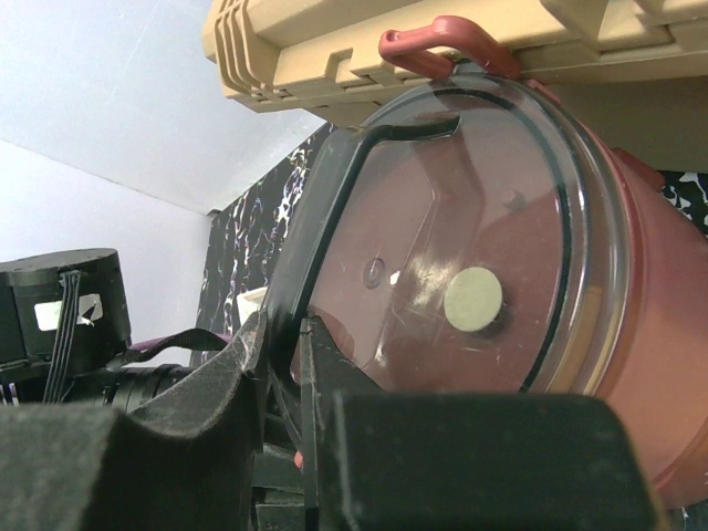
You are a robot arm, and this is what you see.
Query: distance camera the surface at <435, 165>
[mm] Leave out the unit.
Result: 166
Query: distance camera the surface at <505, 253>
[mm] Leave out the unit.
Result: 150
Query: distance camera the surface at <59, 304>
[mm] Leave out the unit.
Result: 216
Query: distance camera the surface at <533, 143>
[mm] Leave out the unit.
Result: 144
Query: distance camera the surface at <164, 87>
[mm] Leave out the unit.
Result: 602
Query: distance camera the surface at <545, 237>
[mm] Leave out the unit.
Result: 141
